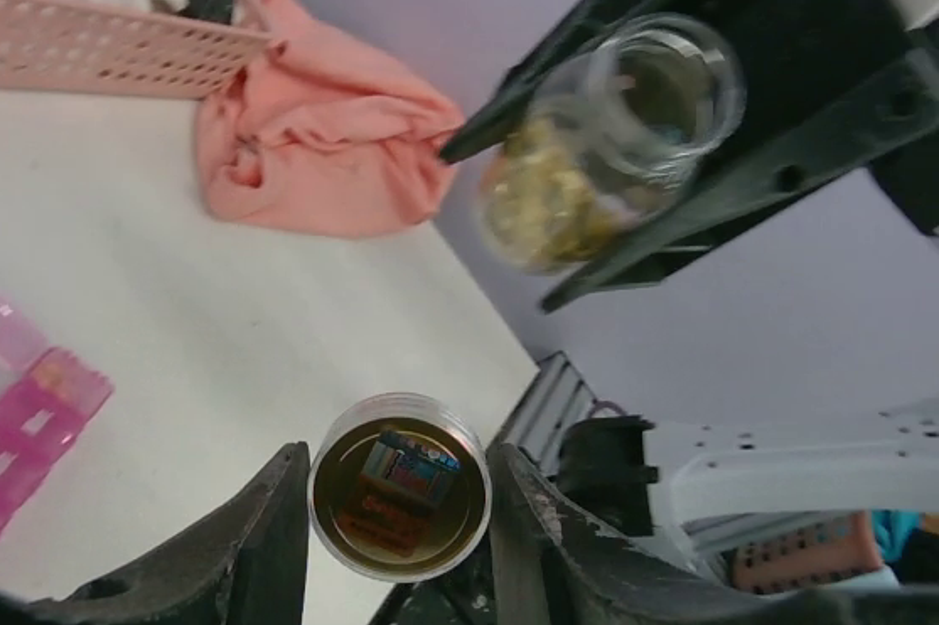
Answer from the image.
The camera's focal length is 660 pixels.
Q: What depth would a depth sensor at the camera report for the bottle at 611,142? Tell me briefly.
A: Roughly 6.1 in.
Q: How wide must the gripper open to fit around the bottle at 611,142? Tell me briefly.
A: Looks like 1.9 in.
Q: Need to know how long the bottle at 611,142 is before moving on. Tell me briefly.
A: About 3.2 in.
